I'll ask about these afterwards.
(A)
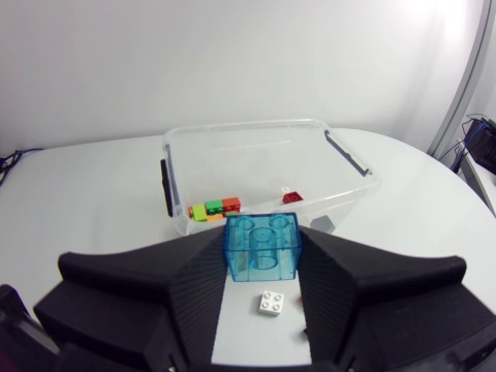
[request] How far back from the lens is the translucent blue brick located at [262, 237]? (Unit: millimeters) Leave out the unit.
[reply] 98
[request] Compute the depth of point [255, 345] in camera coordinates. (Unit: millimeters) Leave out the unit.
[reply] 278
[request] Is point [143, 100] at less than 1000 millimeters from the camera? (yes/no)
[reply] yes
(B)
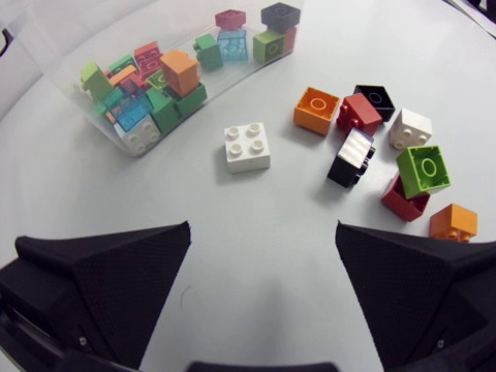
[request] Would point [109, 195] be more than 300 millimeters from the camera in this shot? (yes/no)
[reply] no
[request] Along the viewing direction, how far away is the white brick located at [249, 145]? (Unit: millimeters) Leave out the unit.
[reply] 173
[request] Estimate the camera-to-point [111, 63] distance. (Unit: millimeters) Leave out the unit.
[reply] 115
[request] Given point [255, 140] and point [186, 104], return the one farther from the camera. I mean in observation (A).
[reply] point [186, 104]
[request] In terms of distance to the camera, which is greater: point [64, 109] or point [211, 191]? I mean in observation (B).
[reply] point [64, 109]
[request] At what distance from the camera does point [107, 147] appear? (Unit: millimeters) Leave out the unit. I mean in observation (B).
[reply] 212
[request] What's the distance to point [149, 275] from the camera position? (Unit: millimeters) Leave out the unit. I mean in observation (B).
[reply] 72
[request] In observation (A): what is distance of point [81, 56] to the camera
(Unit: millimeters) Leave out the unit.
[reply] 408
